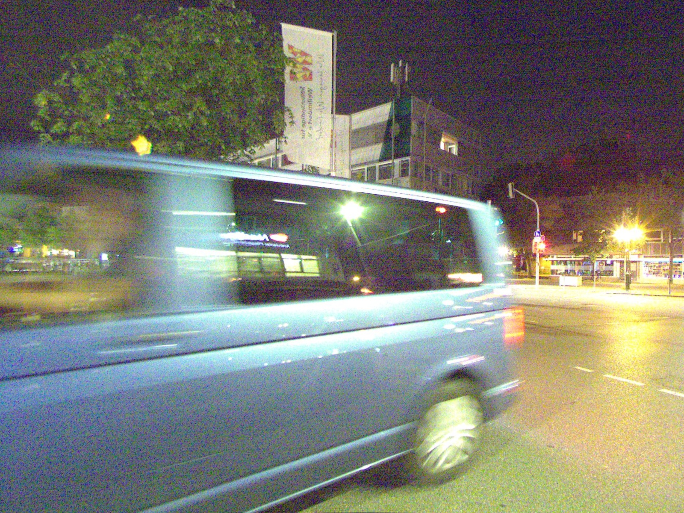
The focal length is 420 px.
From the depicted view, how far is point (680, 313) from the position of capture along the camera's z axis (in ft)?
41.9

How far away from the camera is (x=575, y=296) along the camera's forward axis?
19379mm

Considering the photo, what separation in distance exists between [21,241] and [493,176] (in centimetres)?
7487

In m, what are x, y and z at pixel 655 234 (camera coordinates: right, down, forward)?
(34.81, -2.35, 44.84)

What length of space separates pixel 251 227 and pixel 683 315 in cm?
1496

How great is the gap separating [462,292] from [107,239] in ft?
6.79

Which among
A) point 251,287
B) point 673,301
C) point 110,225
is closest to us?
point 110,225

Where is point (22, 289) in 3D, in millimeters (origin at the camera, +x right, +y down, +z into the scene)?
(-1143, 114, 1578)

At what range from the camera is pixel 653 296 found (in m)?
19.6

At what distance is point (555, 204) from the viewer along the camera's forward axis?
52397mm

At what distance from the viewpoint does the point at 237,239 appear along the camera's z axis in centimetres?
209

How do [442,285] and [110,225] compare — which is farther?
[442,285]

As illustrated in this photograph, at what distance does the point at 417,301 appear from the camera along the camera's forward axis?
2559 millimetres

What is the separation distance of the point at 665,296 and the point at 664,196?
32.2 m

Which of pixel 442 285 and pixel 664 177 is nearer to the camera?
pixel 442 285

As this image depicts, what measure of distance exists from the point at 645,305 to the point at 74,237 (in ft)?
61.0

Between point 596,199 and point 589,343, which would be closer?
point 589,343

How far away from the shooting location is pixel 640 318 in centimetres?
1157

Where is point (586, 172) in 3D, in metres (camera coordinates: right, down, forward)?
(39.74, -13.20, 66.27)

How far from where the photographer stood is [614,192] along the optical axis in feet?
132

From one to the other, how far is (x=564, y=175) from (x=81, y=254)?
244 feet

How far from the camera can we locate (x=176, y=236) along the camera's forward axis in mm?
2093

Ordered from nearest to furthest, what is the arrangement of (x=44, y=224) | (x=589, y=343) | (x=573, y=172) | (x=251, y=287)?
1. (x=44, y=224)
2. (x=251, y=287)
3. (x=589, y=343)
4. (x=573, y=172)
